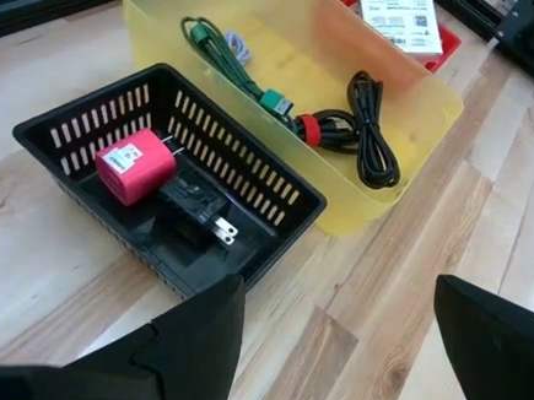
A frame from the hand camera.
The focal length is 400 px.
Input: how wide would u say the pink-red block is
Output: around 4.8 cm
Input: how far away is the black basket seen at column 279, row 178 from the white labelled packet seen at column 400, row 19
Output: around 27.8 cm
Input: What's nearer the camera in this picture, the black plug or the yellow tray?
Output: the black plug
